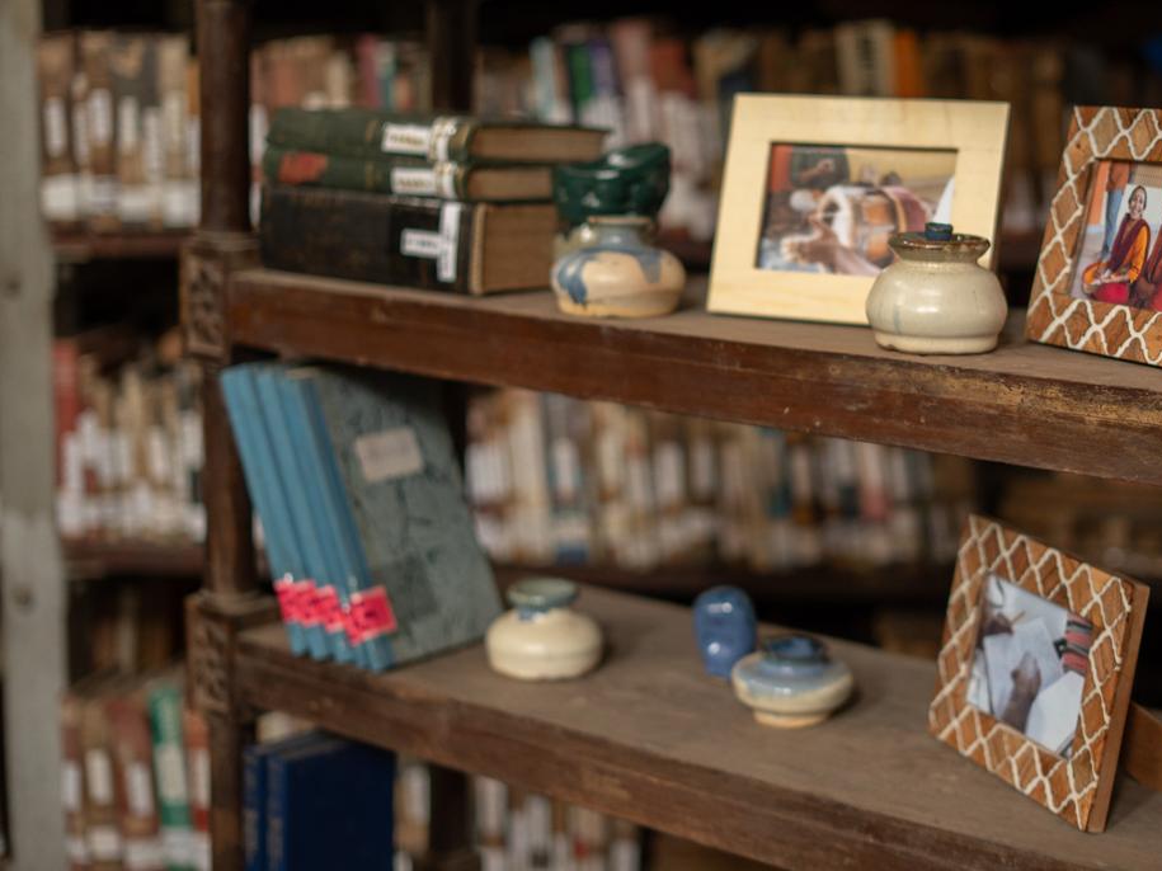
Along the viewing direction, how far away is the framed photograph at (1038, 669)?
~1572 millimetres.
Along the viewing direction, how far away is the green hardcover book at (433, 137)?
~1724 millimetres.
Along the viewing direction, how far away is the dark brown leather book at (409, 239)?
~1732 millimetres.
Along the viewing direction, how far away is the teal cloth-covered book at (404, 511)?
~1823 millimetres.
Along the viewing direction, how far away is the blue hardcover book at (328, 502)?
~1772 millimetres.
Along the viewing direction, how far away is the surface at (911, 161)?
~1606 millimetres.
